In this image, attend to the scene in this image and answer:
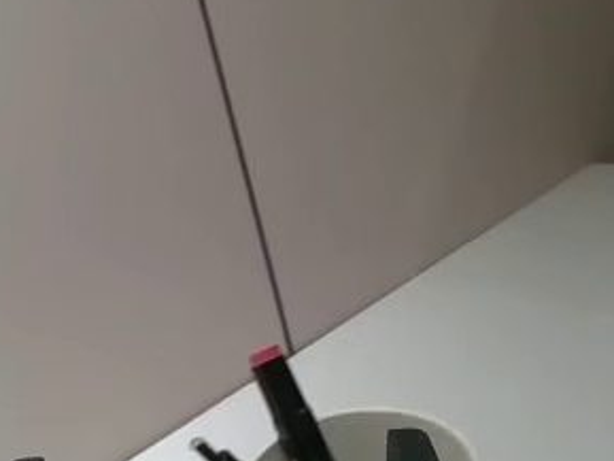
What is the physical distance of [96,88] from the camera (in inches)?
19.52

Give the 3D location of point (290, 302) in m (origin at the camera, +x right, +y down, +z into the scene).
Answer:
(-0.014, 0.053, 0.626)

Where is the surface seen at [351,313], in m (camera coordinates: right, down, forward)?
(0.033, 0.065, 0.672)

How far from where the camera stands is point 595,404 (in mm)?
515

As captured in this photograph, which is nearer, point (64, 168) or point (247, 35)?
point (64, 168)

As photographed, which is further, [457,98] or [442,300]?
[457,98]

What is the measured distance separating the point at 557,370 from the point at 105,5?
14.24 inches

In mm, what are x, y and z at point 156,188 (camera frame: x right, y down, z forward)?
(-98, -27, 534)

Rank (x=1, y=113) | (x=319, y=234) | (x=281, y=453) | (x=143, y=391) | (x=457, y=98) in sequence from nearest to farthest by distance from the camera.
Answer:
(x=281, y=453)
(x=1, y=113)
(x=143, y=391)
(x=319, y=234)
(x=457, y=98)

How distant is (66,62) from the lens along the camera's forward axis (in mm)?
480

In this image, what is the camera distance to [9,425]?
1.567 ft

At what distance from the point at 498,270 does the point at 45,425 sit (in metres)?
0.381

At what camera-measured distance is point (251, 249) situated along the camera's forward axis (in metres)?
0.595

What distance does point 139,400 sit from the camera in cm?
54.1

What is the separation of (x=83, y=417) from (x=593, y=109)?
0.606m

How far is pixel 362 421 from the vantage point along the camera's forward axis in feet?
1.119

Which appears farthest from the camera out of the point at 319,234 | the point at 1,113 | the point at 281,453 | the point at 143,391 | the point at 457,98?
the point at 457,98

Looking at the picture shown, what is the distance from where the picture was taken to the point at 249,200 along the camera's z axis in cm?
59.0

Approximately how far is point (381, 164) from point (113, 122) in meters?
0.245

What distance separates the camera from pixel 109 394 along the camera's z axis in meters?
0.525

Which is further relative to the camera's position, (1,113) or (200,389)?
(200,389)

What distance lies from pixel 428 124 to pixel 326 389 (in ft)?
0.826

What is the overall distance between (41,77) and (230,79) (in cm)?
14.1
